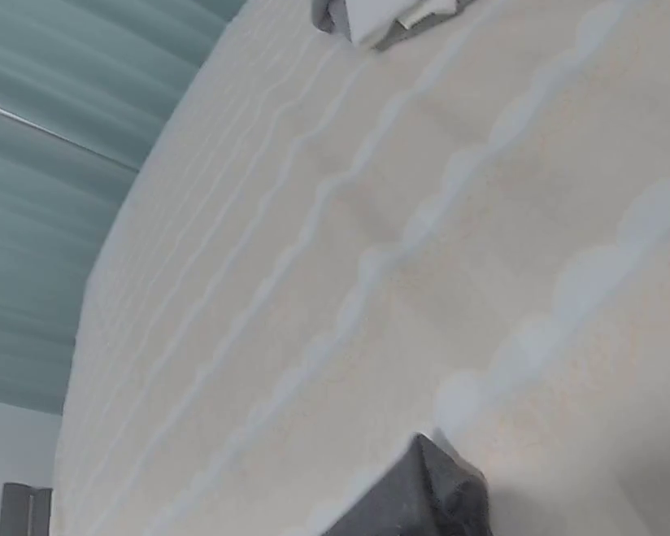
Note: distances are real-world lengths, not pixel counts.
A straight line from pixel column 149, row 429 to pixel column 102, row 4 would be 1.32 m long.
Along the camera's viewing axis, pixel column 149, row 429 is 0.37 m out.
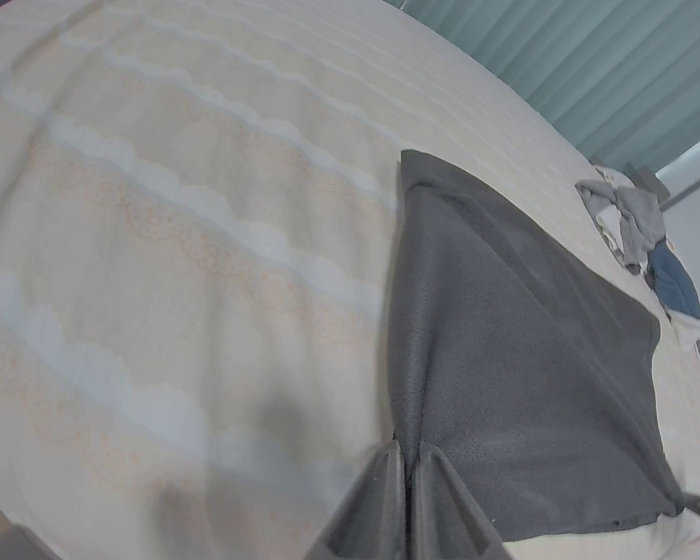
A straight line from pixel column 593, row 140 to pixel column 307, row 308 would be 1.86 m long.
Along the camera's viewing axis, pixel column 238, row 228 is 0.12 m out.
